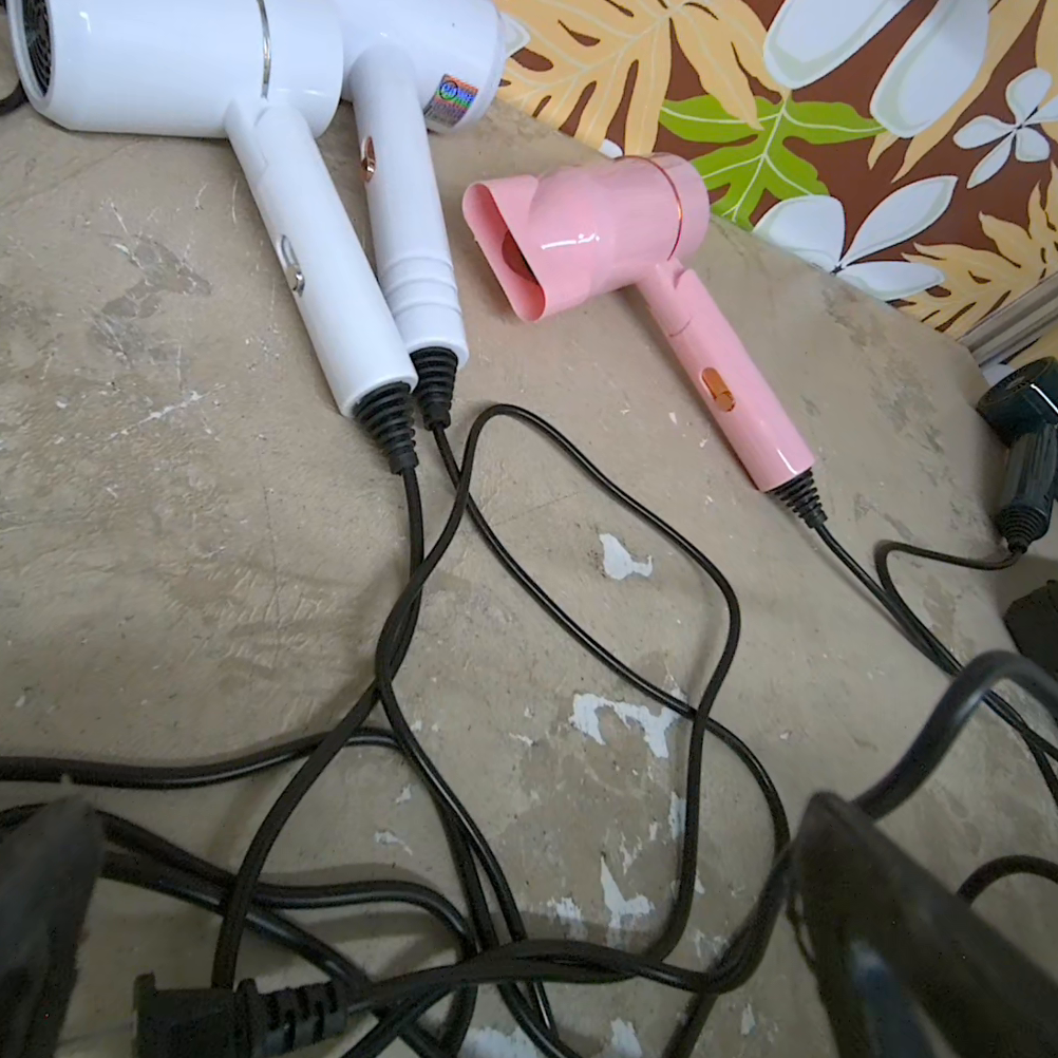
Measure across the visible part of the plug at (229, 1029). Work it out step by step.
Physical size ≈ 4.4 cm
Opposite edges: (136, 1027), (342, 1032)
Apparent size = √((342 − 136)² + (1032 − 1027)²) = 206 px
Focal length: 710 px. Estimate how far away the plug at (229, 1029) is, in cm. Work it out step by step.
Depth = focal length × physical size / apparent size = 710 × 4.4 / 206 = 15.2 cm
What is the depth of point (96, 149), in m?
0.29
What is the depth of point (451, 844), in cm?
22.0
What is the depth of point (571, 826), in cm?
24.2
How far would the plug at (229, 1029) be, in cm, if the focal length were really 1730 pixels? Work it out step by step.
Depth = focal length × physical size / apparent size = 1730 × 4.4 / 206 = 37.0 cm
